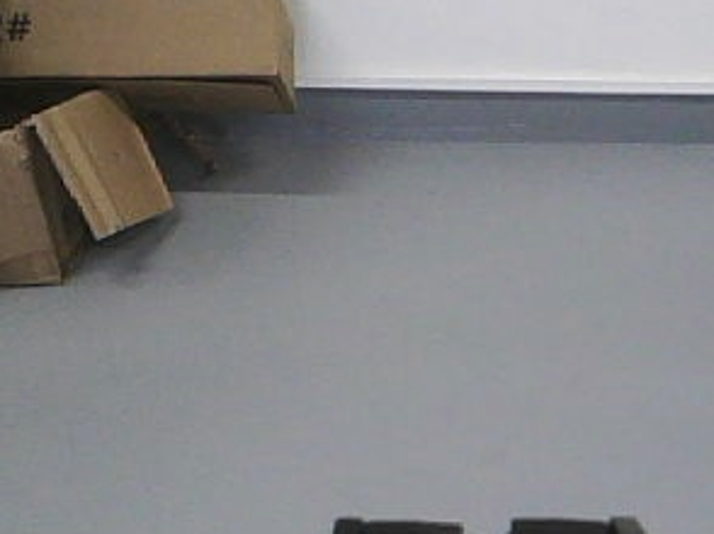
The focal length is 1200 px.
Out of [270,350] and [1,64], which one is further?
[1,64]

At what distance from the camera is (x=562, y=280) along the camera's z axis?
6.242 feet

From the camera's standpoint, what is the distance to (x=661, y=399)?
1.623m

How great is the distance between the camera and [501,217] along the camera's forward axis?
6.866ft

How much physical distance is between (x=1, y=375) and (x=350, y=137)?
90.3cm

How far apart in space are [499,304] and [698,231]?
0.426 m

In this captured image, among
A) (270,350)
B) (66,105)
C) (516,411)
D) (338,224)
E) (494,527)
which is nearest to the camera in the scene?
(494,527)

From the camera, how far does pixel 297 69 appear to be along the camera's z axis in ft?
7.675

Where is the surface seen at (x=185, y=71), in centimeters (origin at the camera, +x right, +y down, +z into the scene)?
(-27.3, -31.7, 199.9)

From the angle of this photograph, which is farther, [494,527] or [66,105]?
[66,105]

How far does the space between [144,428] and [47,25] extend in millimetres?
758

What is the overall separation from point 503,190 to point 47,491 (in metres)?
1.011

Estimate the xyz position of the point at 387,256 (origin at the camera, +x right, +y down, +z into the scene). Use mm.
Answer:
(51, -19, 1990)

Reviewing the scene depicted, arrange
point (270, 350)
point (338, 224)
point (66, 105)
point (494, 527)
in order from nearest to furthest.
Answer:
point (494, 527) → point (270, 350) → point (66, 105) → point (338, 224)

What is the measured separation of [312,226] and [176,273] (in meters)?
0.255

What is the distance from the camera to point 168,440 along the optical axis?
1595 mm

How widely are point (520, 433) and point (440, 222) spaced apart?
59.4 cm

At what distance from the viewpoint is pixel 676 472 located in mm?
1492

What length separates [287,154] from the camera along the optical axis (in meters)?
2.339

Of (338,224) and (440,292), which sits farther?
(338,224)

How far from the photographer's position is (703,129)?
2309mm

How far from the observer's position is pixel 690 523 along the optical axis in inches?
55.47

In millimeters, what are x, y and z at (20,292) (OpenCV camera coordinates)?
(-515, 40, 1938)
